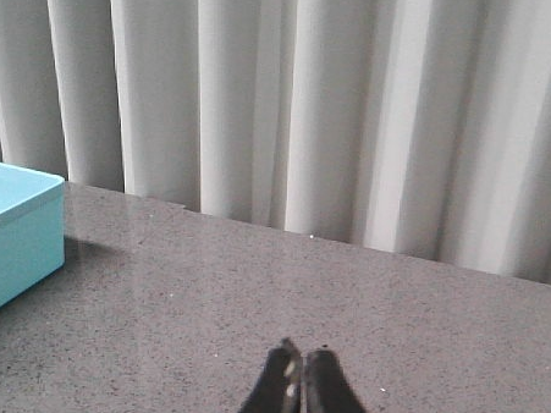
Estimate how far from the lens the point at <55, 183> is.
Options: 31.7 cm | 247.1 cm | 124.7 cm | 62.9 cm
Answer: 62.9 cm
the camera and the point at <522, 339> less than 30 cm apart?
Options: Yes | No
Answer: No
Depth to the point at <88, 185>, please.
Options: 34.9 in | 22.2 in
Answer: 34.9 in
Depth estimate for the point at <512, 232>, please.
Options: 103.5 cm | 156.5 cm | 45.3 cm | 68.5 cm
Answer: 68.5 cm
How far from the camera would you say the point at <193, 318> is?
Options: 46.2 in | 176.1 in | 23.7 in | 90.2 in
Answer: 23.7 in
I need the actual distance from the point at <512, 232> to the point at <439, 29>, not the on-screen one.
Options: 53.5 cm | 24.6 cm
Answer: 24.6 cm
